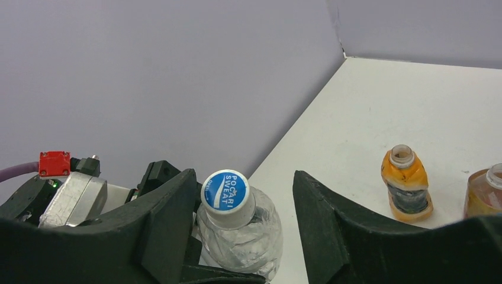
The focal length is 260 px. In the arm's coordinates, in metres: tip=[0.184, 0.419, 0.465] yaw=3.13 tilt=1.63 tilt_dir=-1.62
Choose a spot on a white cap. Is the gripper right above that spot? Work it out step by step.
White cap: pixel (227, 197)
Spot straight below the gripper: (244, 173)
Error right in the image ≈ -0.012 m
Error up in the image ≈ -0.012 m
Image right, in the arm's axes = (cos(yaw), sin(yaw)) = (cos(3.13), sin(3.13)) = (-1.000, 0.012)
Image up, in the arm's axes = (-sin(yaw), cos(yaw)) = (-0.012, -1.000)
Move = error right × image right + error up × image up = -0.012 × (-1.000, 0.012) + (-0.012) × (-0.012, -1.000) = (0.012, 0.012) m
Target = tip + move = (0.184, 0.419) + (0.012, 0.012) = (0.196, 0.431) m
Length of the move = √(0.012² + 0.012²) = 0.017 m
Lined up (within 0.02 m)? 0.017 < 0.02, so yes
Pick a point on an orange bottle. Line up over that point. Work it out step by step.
Orange bottle: pixel (403, 171)
Spot straight below the gripper: (244, 173)
Error right in the image ≈ 0.103 m
Error up in the image ≈ 0.133 m
Image right, in the arm's axes = (cos(yaw), sin(yaw)) = (cos(3.13), sin(3.13)) = (-1.000, 0.012)
Image up, in the arm's axes = (-sin(yaw), cos(yaw)) = (-0.012, -1.000)
Move = error right × image right + error up × image up = 0.103 × (-1.000, 0.012) + 0.133 × (-0.012, -1.000) = (-0.105, -0.132) m
Target = tip + move = (0.184, 0.419) + (-0.105, -0.132) = (0.079, 0.287) m
Length of the move = √((-0.105)² + (-0.132)²) = 0.169 m
Lined up before the move (within 0.02 m)? 0.169 ≥ 0.02, so no
